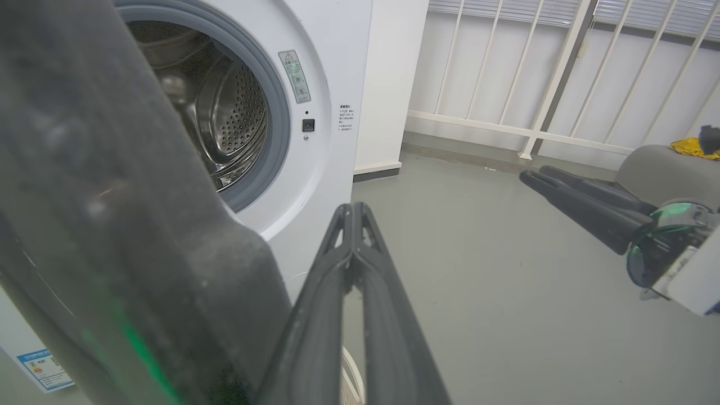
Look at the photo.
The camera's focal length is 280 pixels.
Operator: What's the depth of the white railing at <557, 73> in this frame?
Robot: 1239 millimeters
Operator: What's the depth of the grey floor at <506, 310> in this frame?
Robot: 755 millimeters
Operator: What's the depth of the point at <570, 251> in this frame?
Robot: 1002 millimeters
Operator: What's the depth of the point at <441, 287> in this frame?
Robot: 809 millimeters
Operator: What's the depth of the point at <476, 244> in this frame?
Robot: 990 millimeters
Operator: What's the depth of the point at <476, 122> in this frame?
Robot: 1498 millimeters
